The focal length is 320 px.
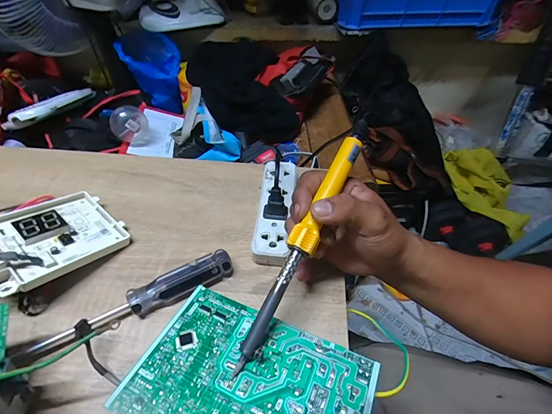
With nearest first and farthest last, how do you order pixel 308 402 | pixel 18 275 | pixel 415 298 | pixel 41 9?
pixel 308 402
pixel 18 275
pixel 415 298
pixel 41 9

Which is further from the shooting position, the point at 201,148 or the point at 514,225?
the point at 514,225

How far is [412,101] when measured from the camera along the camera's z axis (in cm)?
105.2

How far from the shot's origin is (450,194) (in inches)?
45.02

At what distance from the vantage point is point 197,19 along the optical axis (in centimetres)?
96.6

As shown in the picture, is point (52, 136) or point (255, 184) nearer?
point (255, 184)

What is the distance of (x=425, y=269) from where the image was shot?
1.055 ft

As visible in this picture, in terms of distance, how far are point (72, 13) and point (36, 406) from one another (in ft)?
2.969

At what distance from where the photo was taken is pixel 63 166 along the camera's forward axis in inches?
17.13

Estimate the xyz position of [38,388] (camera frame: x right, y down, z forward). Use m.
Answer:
(-0.200, 0.152, 0.266)

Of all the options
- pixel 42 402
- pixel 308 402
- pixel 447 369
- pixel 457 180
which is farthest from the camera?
pixel 457 180

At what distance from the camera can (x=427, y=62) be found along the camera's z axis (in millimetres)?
1247

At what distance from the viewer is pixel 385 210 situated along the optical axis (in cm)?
28.4

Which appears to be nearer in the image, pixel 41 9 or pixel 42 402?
pixel 42 402

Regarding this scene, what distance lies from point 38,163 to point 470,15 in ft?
4.184

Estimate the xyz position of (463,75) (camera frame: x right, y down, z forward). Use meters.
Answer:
(0.784, -0.547, 1.321)

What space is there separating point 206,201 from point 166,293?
135 mm

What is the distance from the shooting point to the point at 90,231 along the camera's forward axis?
1.141ft

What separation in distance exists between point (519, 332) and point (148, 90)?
1.043 metres

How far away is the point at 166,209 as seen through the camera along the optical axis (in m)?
0.395

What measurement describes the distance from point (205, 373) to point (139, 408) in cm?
4.9

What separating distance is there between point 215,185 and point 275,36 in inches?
31.41

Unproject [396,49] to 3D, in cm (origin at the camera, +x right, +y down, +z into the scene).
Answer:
(43.8, -57.0, 114.7)
